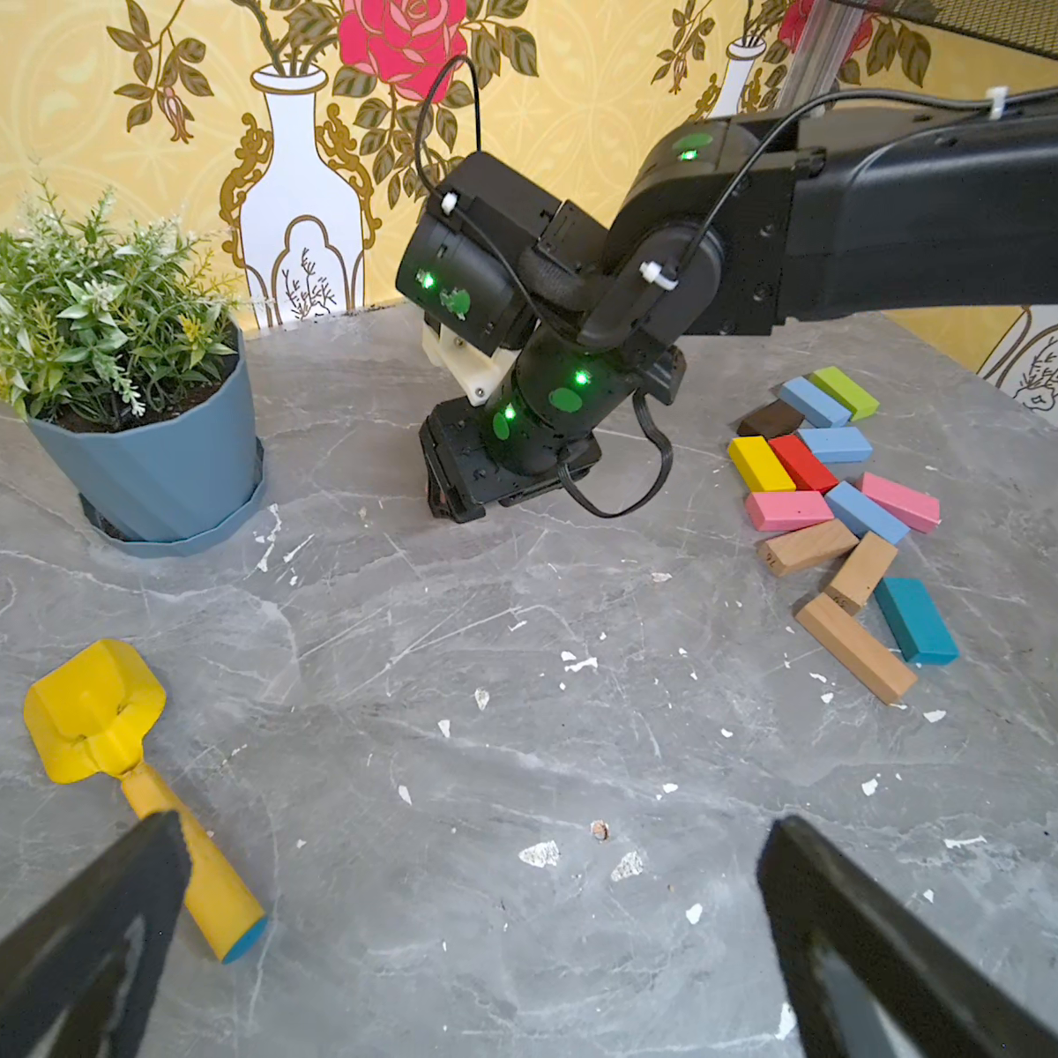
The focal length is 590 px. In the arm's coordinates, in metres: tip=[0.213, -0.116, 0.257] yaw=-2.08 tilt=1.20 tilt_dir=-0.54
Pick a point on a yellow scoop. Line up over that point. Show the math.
Yellow scoop: at (90, 711)
Spot straight below the gripper: (424, 998)
Offset right in the image ≈ -0.194 m
Offset up in the image ≈ 0.118 m
Image right, in the arm's axes = (cos(yaw), sin(yaw)) = (cos(-2.08), sin(-2.08)) = (-0.487, -0.873)
Image up, in the arm's axes = (-sin(yaw), cos(yaw)) = (0.873, -0.487)
Move = offset right · image right + offset up · image up = -0.194 · (-0.487, -0.873) + 0.118 · (0.873, -0.487) = (0.197, 0.112) m
New position = tip + move = (0.213, -0.116) + (0.197, 0.112) = (0.410, -0.004) m
Distance to move = √(0.197² + 0.112²) = 0.227 m
Already lined up (within 0.02 m)? 0.227 ≥ 0.02, so no
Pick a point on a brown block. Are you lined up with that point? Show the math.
Brown block: at (837, 629)
Spot straight below the gripper: (424, 998)
Offset right in the image ≈ 0.277 m
Offset up in the image ≈ 0.189 m
Image right, in the arm's axes = (cos(yaw), sin(yaw)) = (cos(-2.08), sin(-2.08)) = (-0.487, -0.873)
Image up, in the arm's axes = (-sin(yaw), cos(yaw)) = (0.873, -0.487)
Move = offset right · image right + offset up · image up = 0.277 · (-0.487, -0.873) + 0.189 · (0.873, -0.487) = (0.030, -0.334) m
New position = tip + move = (0.213, -0.116) + (0.030, -0.334) = (0.243, -0.450) m
Distance to move = √(0.030² + (-0.334)²) = 0.335 m
Lined up (within 0.02 m)? 0.335 ≥ 0.02, so no
